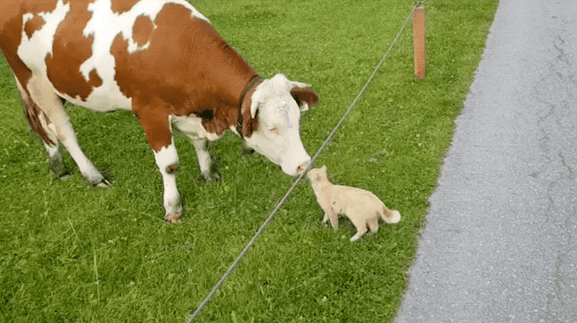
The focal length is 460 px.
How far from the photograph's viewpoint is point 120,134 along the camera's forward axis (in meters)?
7.17

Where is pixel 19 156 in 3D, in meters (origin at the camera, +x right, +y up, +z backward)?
(-3.94, 0.08, -6.75)

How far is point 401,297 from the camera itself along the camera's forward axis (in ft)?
12.8

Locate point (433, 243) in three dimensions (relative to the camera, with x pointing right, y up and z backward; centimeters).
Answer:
(141, -79, -445)

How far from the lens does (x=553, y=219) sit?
4.61 metres

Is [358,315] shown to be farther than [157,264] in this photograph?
No

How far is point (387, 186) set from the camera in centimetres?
534

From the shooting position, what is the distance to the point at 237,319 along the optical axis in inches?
153

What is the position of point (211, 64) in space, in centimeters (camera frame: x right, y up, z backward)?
(-76, 95, -451)

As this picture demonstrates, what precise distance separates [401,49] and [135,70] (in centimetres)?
634

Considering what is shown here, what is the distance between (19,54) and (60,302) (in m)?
2.83

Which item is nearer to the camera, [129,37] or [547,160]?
[129,37]

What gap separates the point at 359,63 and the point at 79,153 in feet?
18.2

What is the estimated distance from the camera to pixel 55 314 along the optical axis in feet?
13.3

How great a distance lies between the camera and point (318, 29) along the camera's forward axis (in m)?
11.5

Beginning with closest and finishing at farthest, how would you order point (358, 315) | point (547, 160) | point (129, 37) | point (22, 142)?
point (358, 315) < point (129, 37) < point (547, 160) < point (22, 142)

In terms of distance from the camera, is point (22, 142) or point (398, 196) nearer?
point (398, 196)

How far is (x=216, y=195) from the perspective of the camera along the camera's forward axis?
5531 mm

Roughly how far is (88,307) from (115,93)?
2.12 meters

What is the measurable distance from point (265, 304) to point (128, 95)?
98.6 inches

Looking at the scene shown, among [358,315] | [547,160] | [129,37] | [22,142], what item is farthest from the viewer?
[22,142]

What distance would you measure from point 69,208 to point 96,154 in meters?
1.36

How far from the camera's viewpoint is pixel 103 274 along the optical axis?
4.50m
